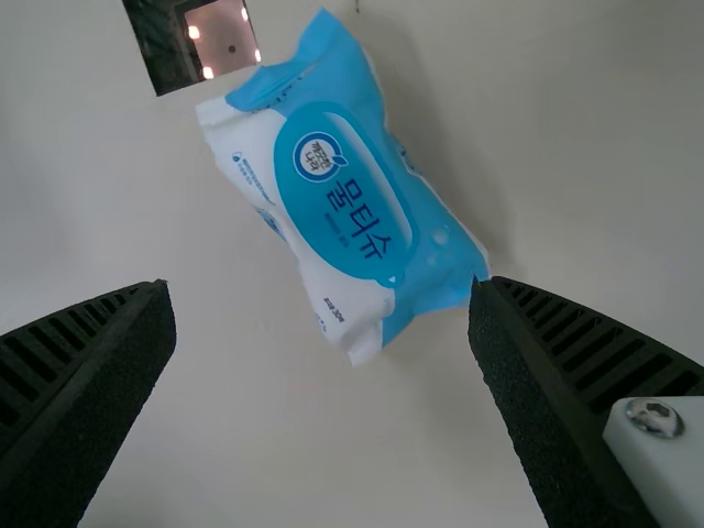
Operator: What's the distance to the pack at (352, 215) from the camera position?
Robot: 0.181 m.
Operator: Say the depth of point (344, 254).
Robot: 0.187 m.
Operator: quick check: point (282, 459) or point (61, 331) closer to cam?
Robot: Point (61, 331).
Operator: depth of point (570, 169)
Robot: 0.227 m.
Operator: Would you say point (20, 369) or point (272, 178) is farther from the camera?
Robot: Point (272, 178).
